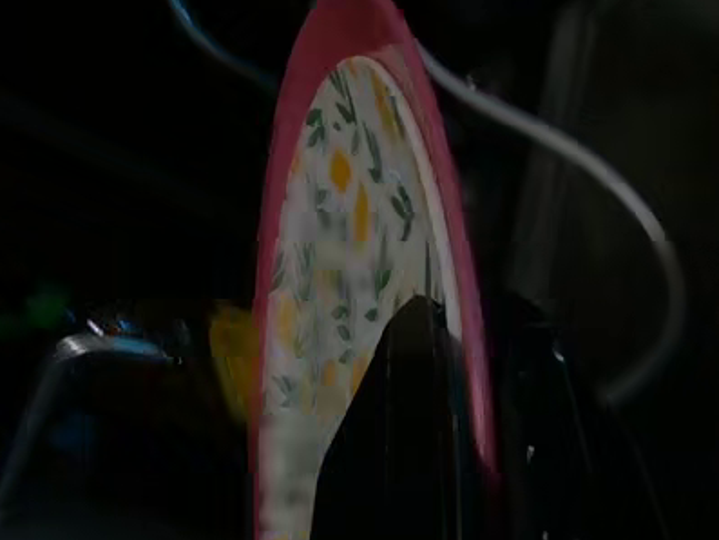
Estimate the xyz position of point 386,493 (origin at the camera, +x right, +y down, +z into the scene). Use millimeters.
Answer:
(3, 21, 72)

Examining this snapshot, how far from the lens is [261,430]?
10.11 inches

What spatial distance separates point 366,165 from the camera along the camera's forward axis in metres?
0.167

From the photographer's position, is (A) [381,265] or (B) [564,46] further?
(B) [564,46]

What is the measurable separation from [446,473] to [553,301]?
0.444 metres

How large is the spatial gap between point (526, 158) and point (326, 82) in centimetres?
39.8

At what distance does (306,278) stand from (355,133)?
0.052 meters

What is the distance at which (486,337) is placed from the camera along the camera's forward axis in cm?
8.4

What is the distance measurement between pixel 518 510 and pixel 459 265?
0.032 meters

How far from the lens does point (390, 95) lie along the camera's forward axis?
5.35 inches

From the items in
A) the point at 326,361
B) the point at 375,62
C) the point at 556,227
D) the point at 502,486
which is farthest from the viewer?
the point at 556,227

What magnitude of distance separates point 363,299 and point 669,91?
0.509 meters

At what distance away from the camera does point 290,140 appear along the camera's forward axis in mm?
203

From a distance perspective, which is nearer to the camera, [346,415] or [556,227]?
[346,415]

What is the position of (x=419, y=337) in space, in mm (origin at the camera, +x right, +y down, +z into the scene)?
(7, 8, 88)

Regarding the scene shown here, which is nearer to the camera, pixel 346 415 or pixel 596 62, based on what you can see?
pixel 346 415

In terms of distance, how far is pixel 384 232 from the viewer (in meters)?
0.162

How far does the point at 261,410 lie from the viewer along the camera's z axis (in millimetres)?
257

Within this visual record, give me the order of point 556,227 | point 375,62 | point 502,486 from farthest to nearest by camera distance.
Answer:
point 556,227
point 375,62
point 502,486

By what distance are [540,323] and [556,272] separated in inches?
17.32

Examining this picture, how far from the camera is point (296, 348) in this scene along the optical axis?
8.68 inches

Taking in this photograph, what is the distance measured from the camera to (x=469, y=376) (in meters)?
0.081

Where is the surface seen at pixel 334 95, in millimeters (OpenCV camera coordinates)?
(-6, -43, 178)
